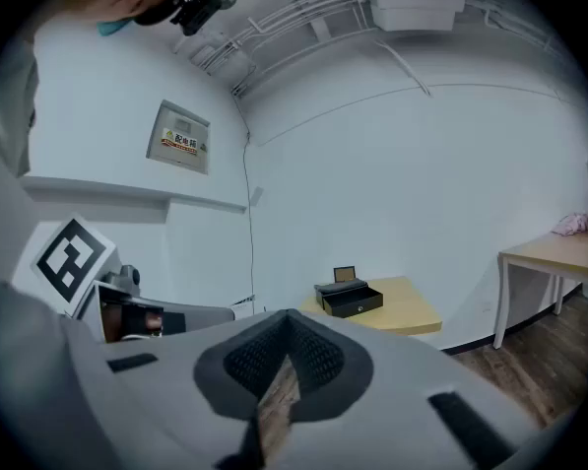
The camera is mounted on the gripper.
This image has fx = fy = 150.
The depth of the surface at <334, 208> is 106.4 centimetres.
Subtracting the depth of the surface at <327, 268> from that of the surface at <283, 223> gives 17.1 centimetres.
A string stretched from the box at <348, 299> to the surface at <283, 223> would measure 79.8 centimetres.
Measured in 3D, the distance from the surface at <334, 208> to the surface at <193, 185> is 100.4 centimetres.
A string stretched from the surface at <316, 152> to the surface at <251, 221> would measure 84.4 centimetres.
